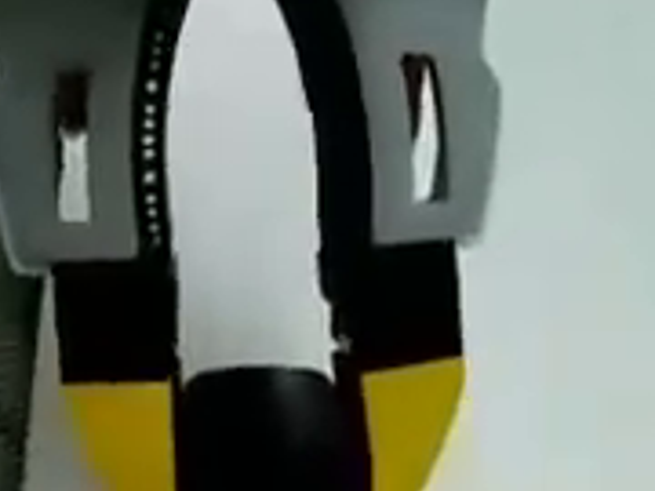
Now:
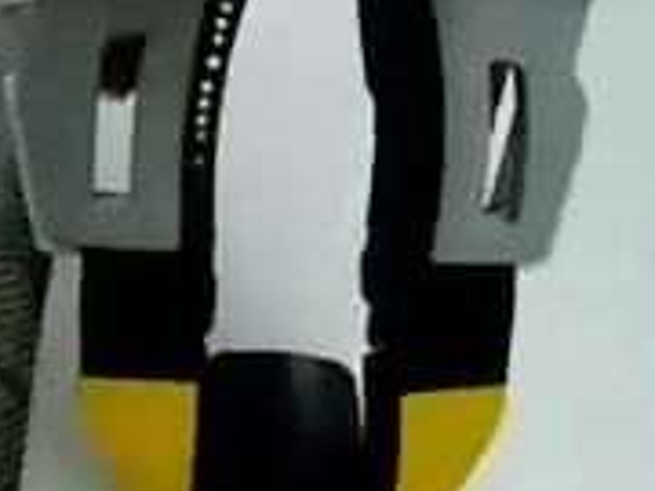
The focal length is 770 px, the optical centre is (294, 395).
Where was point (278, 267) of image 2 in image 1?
[251, 289]
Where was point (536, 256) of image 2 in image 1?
[473, 230]
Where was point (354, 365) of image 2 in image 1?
[326, 365]
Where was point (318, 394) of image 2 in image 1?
[300, 401]
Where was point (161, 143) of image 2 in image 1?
[114, 164]
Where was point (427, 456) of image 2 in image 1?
[396, 435]
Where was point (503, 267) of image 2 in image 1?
[442, 243]
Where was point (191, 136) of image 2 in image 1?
[139, 154]
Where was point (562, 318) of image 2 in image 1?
[538, 311]
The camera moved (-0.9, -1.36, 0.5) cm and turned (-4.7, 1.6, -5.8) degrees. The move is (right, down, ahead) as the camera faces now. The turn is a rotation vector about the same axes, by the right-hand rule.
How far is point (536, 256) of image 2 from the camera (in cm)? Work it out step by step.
Match in image 1: (473, 230)
Lens distortion: too large to triangulate
Depth ≈ 12.5 cm
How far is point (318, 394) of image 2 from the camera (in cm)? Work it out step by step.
Match in image 1: (300, 401)
Lens distortion: small
With the camera's turn undone = (300, 401) rotated by (4.7, -1.6, 5.8) degrees = (281, 337)
Shift in y = 337 − 394 = -57 px
Pixels from centre = 337 − 395 = -58 px
Depth = (focal length × move down − pixels from centre × move ahead) / shift = (770 × (-1.36) − (-58) × 0.5) / (-57) = (-1047.2 − (-29)) / (-57) = -1018.2 / (-57) = 17.9 cm
